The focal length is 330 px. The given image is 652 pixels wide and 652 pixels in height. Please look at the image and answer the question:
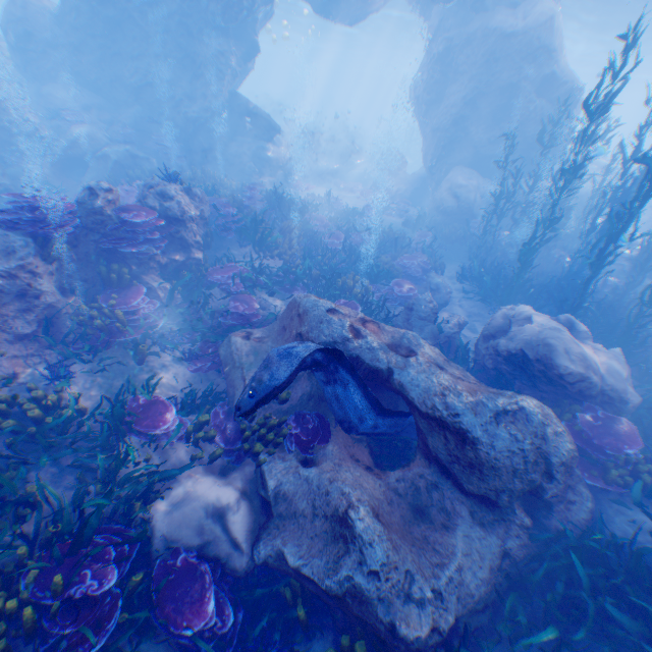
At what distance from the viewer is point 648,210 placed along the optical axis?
21.1 m

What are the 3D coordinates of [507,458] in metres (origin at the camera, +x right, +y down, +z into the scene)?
(2.68, 1.96, 4.80)

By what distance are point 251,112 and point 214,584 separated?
71.5 feet

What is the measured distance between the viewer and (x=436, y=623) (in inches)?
164

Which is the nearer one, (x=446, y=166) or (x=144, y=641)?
(x=144, y=641)

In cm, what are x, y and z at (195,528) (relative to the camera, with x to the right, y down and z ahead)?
(-200, 308, 497)

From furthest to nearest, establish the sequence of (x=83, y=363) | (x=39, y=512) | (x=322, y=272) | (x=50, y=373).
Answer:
(x=322, y=272), (x=83, y=363), (x=50, y=373), (x=39, y=512)

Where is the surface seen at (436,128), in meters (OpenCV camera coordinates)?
(6.28, -11.20, 18.52)

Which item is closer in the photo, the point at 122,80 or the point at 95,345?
the point at 95,345

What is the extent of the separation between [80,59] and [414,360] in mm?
23608

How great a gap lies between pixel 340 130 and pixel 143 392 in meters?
51.3

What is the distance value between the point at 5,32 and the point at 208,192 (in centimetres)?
1596

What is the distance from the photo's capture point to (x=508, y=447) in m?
4.80

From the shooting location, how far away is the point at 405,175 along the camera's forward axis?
77.0 ft

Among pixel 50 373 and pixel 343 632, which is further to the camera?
pixel 50 373

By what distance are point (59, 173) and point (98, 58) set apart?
690 centimetres

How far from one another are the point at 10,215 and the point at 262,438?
6489 millimetres

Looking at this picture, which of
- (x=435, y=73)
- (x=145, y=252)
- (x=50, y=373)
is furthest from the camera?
(x=435, y=73)

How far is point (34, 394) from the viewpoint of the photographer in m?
5.75

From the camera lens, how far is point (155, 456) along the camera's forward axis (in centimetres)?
595

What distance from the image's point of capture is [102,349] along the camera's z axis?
693cm

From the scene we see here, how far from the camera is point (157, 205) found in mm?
8383

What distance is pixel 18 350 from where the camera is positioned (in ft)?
20.6
